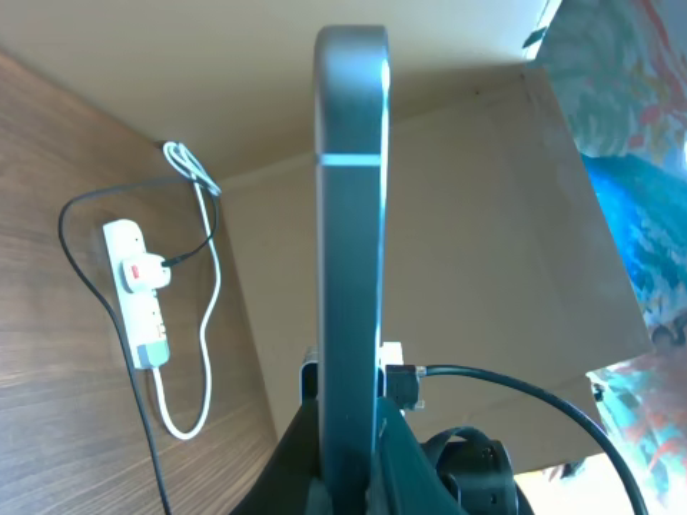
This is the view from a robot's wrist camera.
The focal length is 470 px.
Need the farther of the point at (269, 126) and the point at (161, 345) from the camera.
A) the point at (161, 345) B) the point at (269, 126)
-> B
Range to the point at (574, 448)?
A) 34.8 inches B) 17.0 inches C) 71.2 inches D) 8.3 inches
-> A
Estimate depth: the point at (631, 221).
A) 412.2 inches B) 189.9 inches C) 87.5 inches D) 40.3 inches
-> C
what is distance of the point at (80, 288) to the camera
A) 46.8 inches B) 21.8 inches C) 68.6 inches D) 31.9 inches
-> B
Is the point at (641, 372) located more distant from the camera compared to the point at (27, 465)?
A) Yes B) No
-> A
